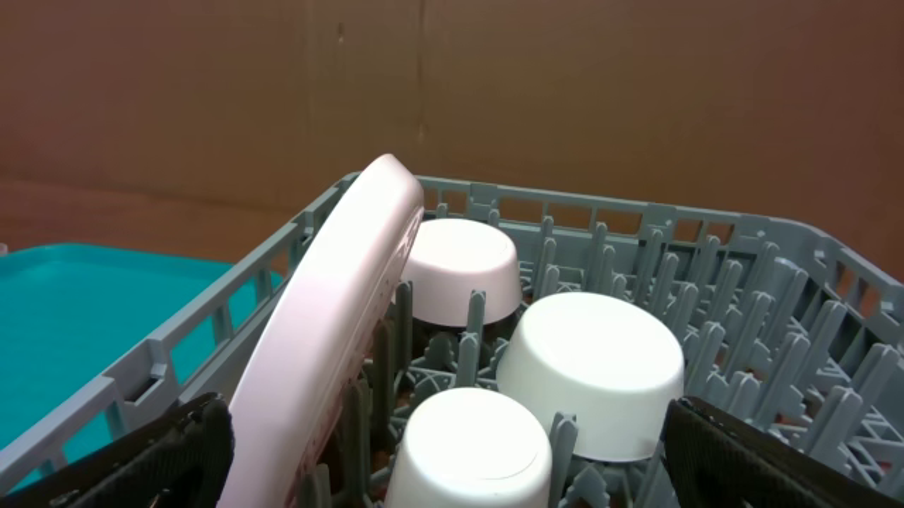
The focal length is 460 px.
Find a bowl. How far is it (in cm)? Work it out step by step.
Location: (475, 456)
Edges: (400, 448), (548, 448)
Apparent span = 548 − 400 = 148 px
Actual span ≈ 5.6 cm
Distance = focal length × actual span ÷ apparent span = 460 × 5.6 ÷ 148 = 17.4 cm
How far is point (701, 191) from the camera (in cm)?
55.1
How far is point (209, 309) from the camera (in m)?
0.272
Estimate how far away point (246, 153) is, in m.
0.640
